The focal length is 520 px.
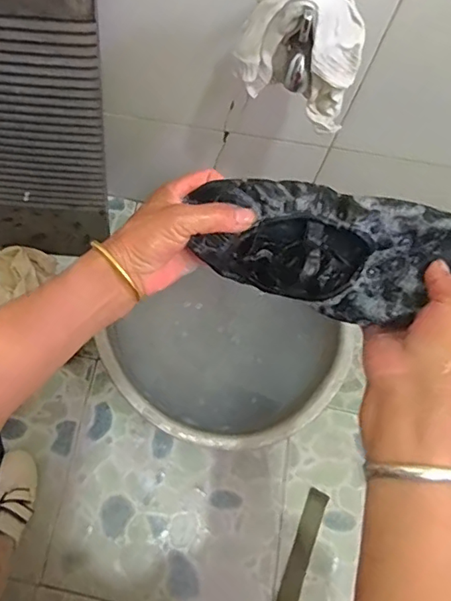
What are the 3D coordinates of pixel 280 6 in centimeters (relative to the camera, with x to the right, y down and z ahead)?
(3.8, -21.1, 36.0)

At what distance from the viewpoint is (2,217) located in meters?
0.733

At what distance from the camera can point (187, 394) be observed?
723 mm

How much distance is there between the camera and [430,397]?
12.98 inches

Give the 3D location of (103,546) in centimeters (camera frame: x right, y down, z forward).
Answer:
(-16.7, 32.7, 71.3)

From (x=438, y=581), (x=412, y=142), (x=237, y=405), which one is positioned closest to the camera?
(x=438, y=581)

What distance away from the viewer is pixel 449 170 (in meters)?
0.690

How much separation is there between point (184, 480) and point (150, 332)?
0.691ft

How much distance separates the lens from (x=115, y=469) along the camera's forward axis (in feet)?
2.440

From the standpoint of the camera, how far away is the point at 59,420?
754 mm

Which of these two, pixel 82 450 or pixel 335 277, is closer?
pixel 335 277

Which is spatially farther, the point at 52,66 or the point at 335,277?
the point at 52,66

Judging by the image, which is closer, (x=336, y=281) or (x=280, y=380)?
(x=336, y=281)

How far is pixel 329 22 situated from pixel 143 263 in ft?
0.711

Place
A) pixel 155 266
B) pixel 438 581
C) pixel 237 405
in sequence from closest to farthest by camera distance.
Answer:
pixel 438 581, pixel 155 266, pixel 237 405

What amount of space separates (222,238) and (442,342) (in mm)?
162

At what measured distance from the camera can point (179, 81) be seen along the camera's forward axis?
0.594 meters

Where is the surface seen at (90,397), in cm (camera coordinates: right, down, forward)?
(-20.4, 14.2, 77.0)

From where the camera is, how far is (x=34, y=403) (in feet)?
2.463

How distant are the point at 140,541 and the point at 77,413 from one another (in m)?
0.191

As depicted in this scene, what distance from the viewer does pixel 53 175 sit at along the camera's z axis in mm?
656

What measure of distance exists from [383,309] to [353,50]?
0.194m

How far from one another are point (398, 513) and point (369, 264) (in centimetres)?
17.1
